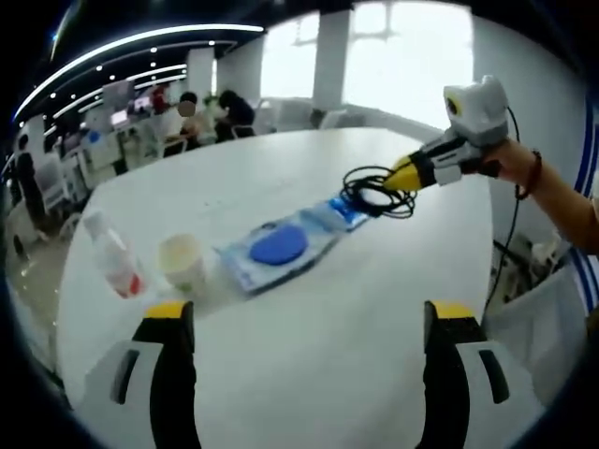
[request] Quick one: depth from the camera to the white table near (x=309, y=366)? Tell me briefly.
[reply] Maybe 18.5 centimetres.
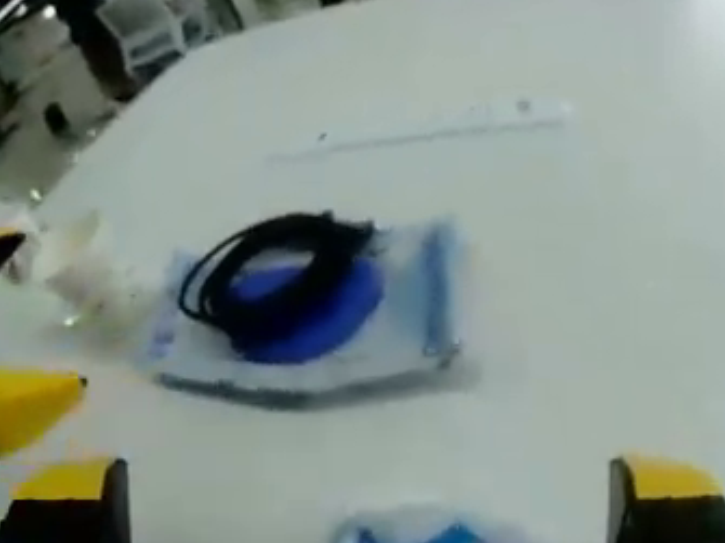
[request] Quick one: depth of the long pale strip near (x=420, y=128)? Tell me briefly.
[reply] Maybe 39.4 centimetres.
